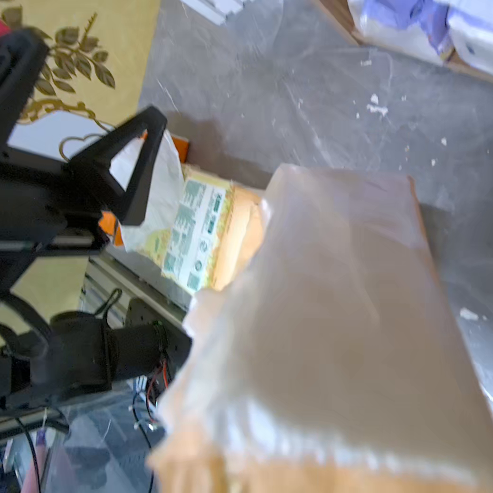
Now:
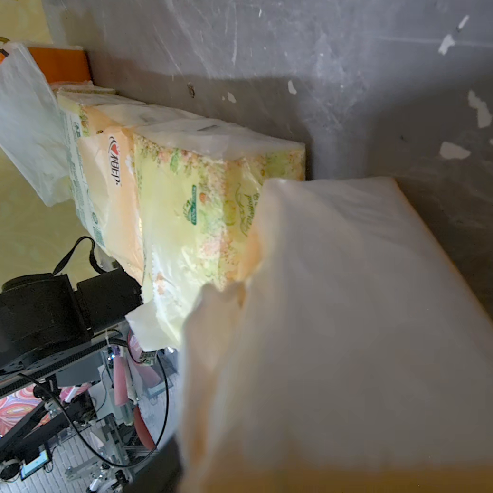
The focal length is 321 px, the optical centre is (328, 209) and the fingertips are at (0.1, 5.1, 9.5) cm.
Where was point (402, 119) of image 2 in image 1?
[488, 235]
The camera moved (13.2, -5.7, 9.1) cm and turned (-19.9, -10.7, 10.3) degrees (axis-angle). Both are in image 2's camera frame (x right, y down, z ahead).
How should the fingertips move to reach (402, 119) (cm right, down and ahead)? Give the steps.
Match in image 1: (488, 235)
Lens distortion: small
Without the rotation = (488, 235) rotated by (19.9, 10.7, -10.3) degrees = (575, 76)
Disparity in x = 575 − 402 = 173 px
Pixels from centre = 575 − 328 = 247 px
Depth = (focal length × move right − pixels from centre × move ahead) ÷ disparity = (321 × 13.2 − 247 × 9.1) ÷ 173 = (4237.2 − 2247.7) ÷ 173 = 1989.5 ÷ 173 = 11.5 cm
Right of the camera ≈ 2.6 cm
Down from the camera ≈ -3.0 cm
From the fingertips = (right, down, depth) − fingertips = (2.6, -3.0, 11.5) − (0.1, 5.1, 9.5) = (2.5, -8.1, 2.0) cm
If I closed now, would that point be between the fingertips? no
